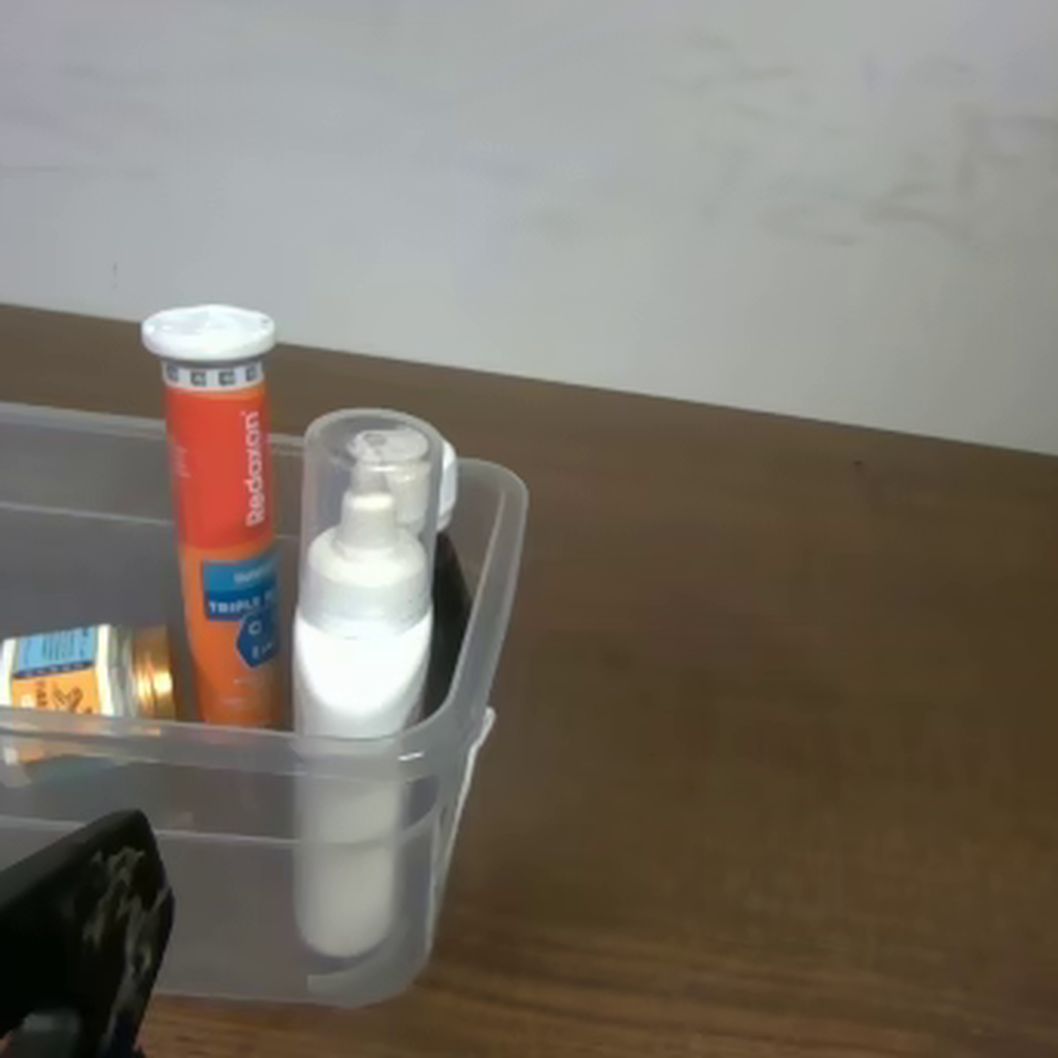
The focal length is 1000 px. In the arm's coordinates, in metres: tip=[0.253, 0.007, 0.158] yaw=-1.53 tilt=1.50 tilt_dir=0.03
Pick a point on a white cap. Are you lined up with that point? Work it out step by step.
White cap: pixel (210, 333)
Going straight down, the gripper lands: below the picture
Error right in the picture ≈ -0.116 m
Error up in the picture ≈ 0.191 m
Picture right, in the arm's axes = (cos(yaw), sin(yaw)) = (cos(-1.53), sin(-1.53)) = (0.041, -0.999)
Picture up, in the arm's axes = (-sin(yaw), cos(yaw)) = (0.999, 0.041)
Move = error right · picture right + error up · picture up = -0.116 · (0.041, -0.999) + 0.191 · (0.999, 0.041) = (0.186, 0.124) m
New position = tip + move = (0.253, 0.007) + (0.186, 0.124) = (0.439, 0.131) m
Length of the move = √(0.186² + 0.124²) = 0.224 m
Lined up (within 0.02 m)? 0.224 ≥ 0.02, so no
